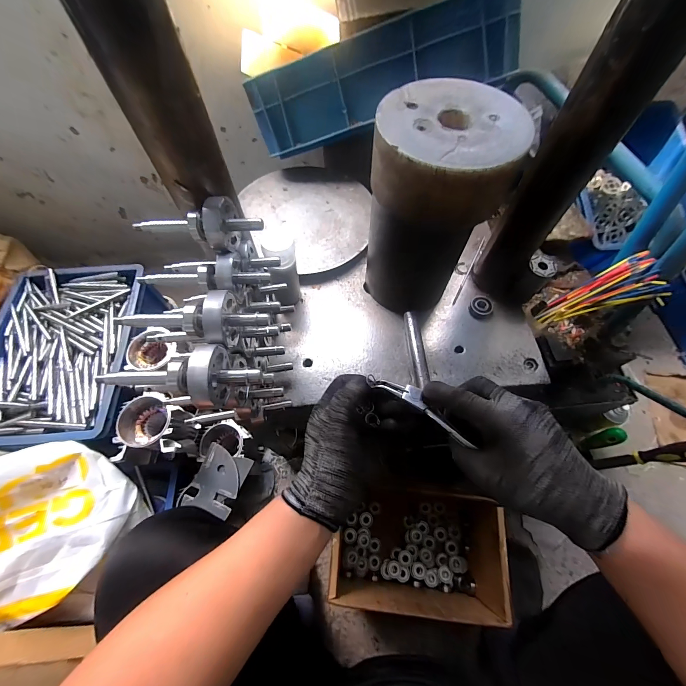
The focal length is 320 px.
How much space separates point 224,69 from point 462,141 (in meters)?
0.734

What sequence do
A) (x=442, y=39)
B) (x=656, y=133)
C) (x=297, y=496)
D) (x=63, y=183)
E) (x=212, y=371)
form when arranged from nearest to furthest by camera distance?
(x=212, y=371), (x=297, y=496), (x=442, y=39), (x=656, y=133), (x=63, y=183)

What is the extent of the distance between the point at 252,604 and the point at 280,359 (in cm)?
27.8

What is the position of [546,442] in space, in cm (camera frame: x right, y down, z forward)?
(16.9, 8.3, 26.3)

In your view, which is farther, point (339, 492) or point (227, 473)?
point (227, 473)

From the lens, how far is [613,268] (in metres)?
0.481

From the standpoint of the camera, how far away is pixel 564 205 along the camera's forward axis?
0.374 metres

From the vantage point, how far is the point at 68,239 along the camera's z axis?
3.352 feet

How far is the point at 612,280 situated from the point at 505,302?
14.9 cm

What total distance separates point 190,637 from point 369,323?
39.6cm

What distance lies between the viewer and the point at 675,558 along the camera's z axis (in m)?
0.227

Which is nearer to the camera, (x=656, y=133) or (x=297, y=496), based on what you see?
(x=297, y=496)

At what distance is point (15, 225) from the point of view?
3.082ft

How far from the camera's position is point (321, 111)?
54.1cm

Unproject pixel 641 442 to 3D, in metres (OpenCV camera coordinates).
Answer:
(0.826, 0.276, 0.875)

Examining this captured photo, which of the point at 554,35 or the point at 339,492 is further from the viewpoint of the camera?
the point at 554,35

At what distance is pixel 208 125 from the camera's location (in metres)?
0.281

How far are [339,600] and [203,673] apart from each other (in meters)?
0.347

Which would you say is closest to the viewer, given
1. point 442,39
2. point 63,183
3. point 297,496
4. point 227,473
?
point 297,496

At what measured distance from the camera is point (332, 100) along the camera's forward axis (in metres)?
0.529

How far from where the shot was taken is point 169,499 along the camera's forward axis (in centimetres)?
65.4

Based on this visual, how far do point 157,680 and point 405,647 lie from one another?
0.602m

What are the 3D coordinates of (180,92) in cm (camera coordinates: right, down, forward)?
(-12.7, -19.7, 24.8)
